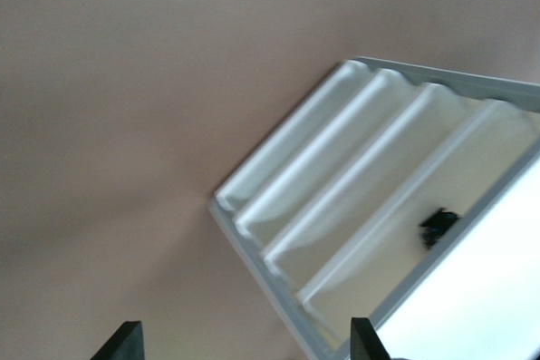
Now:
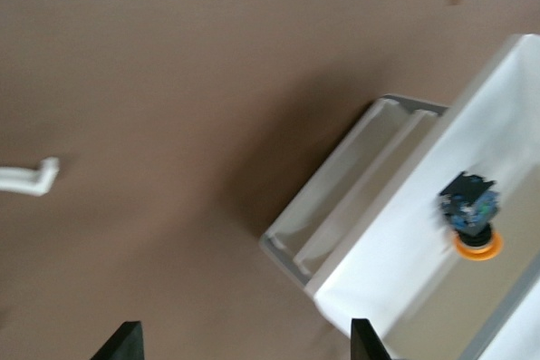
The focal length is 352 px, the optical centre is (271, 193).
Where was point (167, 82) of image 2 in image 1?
[96, 16]
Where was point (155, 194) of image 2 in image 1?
[88, 137]
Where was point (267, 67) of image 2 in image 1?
[213, 12]
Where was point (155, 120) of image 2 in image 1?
[84, 56]
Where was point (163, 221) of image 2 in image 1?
[98, 168]
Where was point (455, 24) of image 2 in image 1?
out of view
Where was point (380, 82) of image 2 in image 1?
[349, 43]
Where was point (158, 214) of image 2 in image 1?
[92, 159]
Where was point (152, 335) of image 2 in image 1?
[91, 290]
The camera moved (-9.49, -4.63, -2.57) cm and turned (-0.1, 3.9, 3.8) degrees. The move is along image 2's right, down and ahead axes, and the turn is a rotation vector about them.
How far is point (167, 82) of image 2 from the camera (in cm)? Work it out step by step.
Match in image 1: (96, 16)
Lens distortion: small
With the camera's turn undone = (96, 16) rotated by (0.1, -3.9, -3.8) degrees = (53, 22)
Parallax in x = 53 - 167 = -114 px
Pixels from centre = 53 - 271 = -218 px
Depth = (focal length × move right - pixels from centre × move ahead) / parallax = (352 × (-9.49) - (-218) × (-2.57)) / (-114) = (-3340.48 - 560.26) / (-114) = -3900.74 / (-114) = 34.2 cm
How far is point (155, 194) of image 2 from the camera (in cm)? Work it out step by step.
Match in image 1: (88, 137)
Lens distortion: small
With the camera's turn undone = (88, 137) rotated by (0.1, -3.9, -3.8) degrees = (53, 148)
Parallax in x = 53 - 155 = -102 px
Pixels from centre = 53 - 271 = -218 px
Depth = (focal length × move right - pixels from centre × move ahead) / parallax = (352 × (-9.49) - (-218) × (-2.57)) / (-102) = (-3340.48 - 560.26) / (-102) = -3900.74 / (-102) = 38.2 cm
